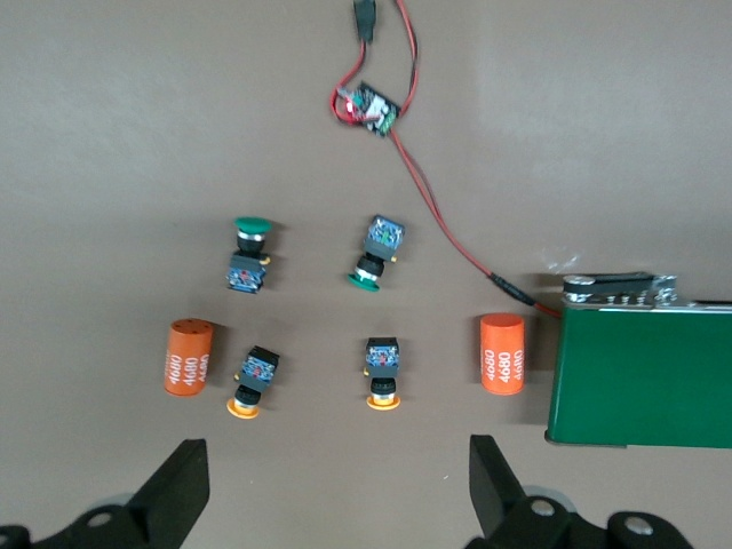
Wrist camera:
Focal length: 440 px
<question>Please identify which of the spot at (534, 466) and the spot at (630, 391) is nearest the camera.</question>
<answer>the spot at (630, 391)</answer>
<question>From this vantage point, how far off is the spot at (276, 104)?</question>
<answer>about 0.461 metres</answer>
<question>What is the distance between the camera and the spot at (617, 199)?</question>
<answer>about 0.469 metres</answer>
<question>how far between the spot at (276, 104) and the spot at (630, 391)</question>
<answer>about 0.470 metres</answer>
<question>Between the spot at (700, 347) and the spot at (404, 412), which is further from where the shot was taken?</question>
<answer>the spot at (404, 412)</answer>
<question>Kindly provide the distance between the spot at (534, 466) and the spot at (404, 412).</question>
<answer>about 0.181 metres</answer>
